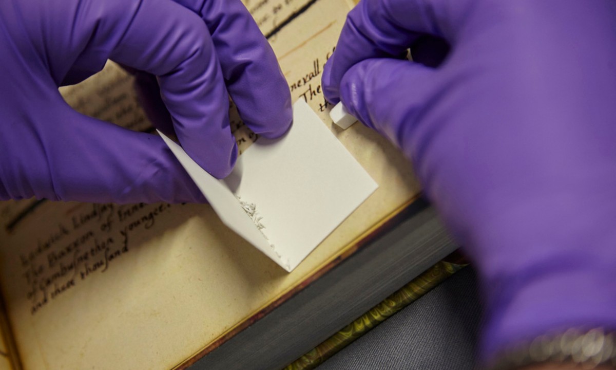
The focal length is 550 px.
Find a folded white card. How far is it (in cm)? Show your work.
Pixel: (286, 188)
Opposite edges: (209, 200), (369, 176)
Size in the image = sqrt((369 - 209)^2 + (200 - 176)^2) = 162 px
Actual size ≈ 5.2 cm
Depth = focal length * actual size / size in the image = 550 * 5.2 / 162 = 17.7 cm
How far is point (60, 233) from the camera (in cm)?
20.3
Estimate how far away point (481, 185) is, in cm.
12.5
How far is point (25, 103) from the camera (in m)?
0.164
